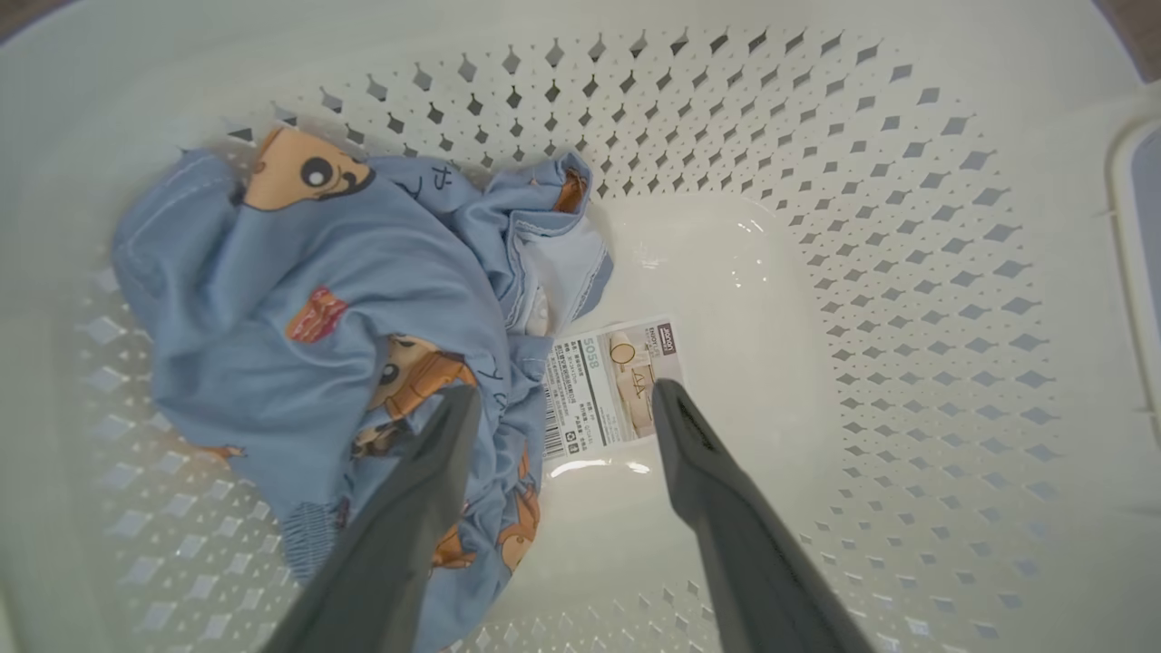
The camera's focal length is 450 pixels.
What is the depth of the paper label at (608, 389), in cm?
20.9
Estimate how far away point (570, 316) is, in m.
0.198
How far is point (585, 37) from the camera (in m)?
0.116
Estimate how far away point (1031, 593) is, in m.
0.125
